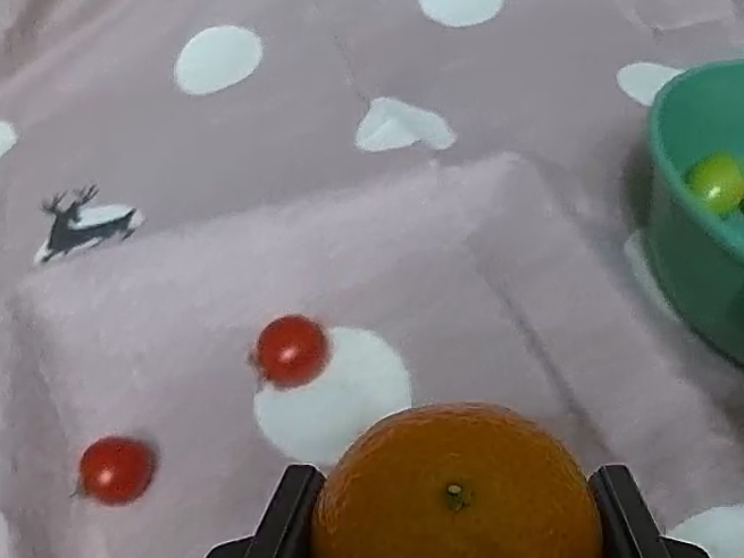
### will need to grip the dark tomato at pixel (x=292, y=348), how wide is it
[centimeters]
Looks like 3.1 centimeters.

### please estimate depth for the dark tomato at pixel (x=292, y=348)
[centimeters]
29.1 centimeters or so.

